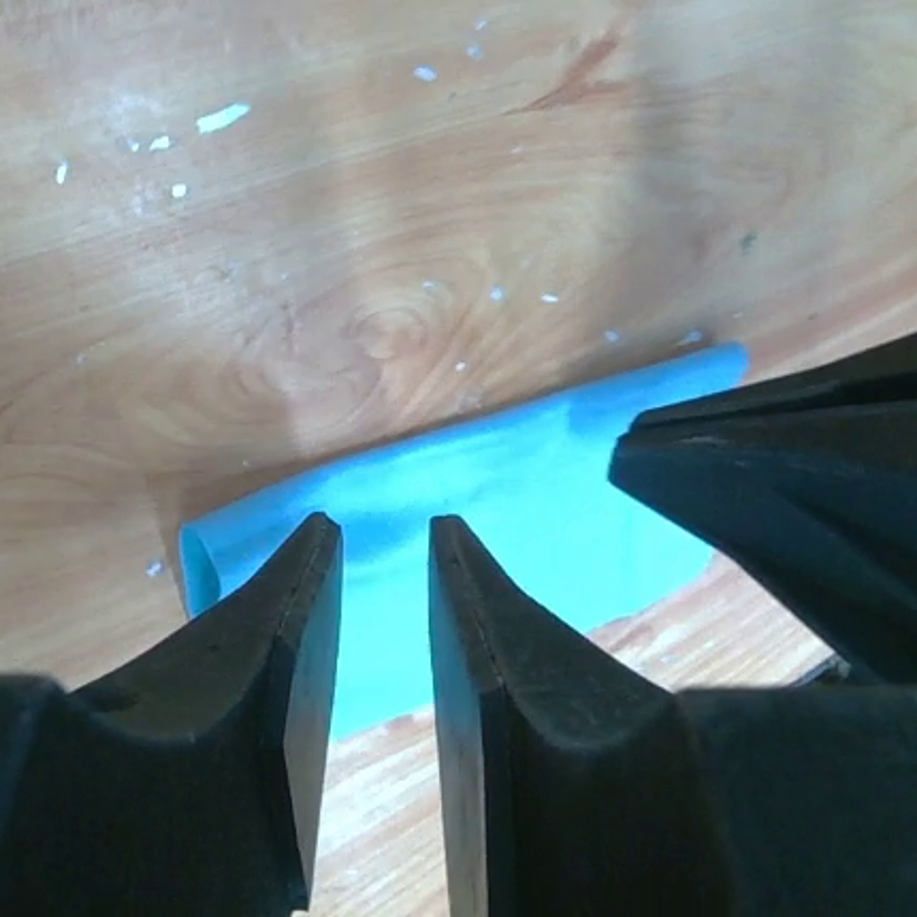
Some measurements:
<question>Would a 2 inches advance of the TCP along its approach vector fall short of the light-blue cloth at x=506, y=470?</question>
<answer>No</answer>
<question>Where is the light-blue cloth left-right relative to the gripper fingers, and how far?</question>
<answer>1.0 inches right</answer>
